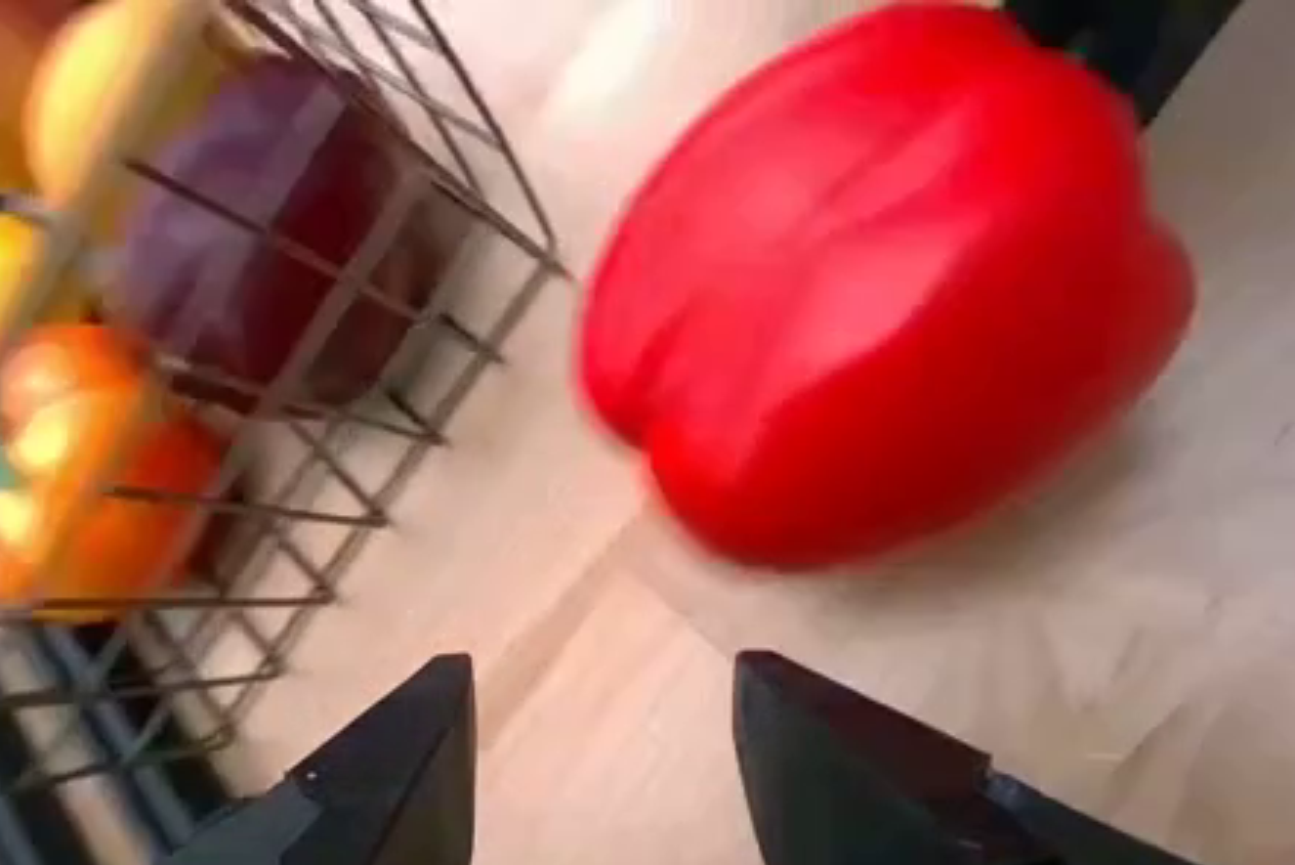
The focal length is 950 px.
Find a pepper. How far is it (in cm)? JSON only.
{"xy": [889, 297], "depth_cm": 11.6}
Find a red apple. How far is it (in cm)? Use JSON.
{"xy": [288, 151], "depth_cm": 20.8}
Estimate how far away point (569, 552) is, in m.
0.219
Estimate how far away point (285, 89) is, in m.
0.213
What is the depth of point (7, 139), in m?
0.288
